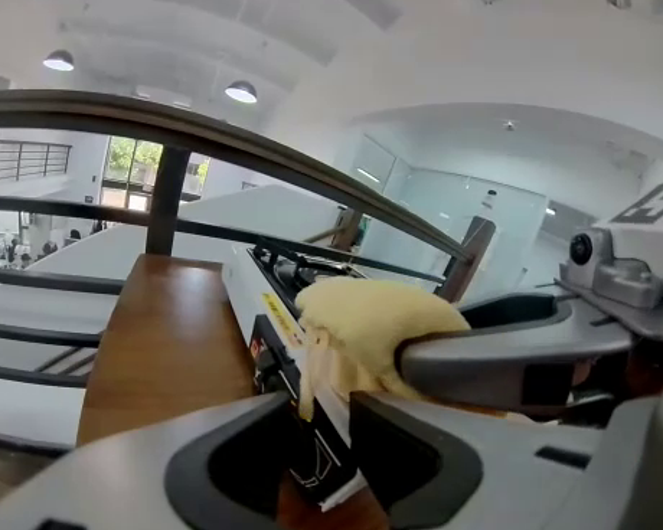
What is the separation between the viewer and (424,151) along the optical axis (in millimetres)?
3942

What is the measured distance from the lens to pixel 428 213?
12.819 ft

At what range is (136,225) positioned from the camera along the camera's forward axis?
0.375 meters

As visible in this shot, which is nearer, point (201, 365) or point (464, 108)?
point (201, 365)

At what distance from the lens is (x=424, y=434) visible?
0.059 m

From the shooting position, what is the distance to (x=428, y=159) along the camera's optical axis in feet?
12.901

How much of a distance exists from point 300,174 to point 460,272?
1310mm

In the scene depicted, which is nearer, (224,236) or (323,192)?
(224,236)

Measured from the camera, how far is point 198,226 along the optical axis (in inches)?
18.30

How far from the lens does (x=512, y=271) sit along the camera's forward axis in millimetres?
2667

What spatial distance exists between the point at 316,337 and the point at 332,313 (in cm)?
1.6

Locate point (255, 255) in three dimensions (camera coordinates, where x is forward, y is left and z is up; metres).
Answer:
(0.295, 0.106, 0.014)

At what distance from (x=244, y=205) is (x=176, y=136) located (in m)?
1.768

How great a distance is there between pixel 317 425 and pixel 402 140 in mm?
4613

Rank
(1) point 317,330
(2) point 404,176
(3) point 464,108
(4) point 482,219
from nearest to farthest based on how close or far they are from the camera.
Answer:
(1) point 317,330
(4) point 482,219
(3) point 464,108
(2) point 404,176

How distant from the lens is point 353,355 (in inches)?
3.71

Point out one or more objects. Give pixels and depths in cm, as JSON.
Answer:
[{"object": "cloth", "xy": [374, 327], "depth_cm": 9.3}]

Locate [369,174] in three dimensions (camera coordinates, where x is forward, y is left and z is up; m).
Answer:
(4.023, -0.729, 1.721)
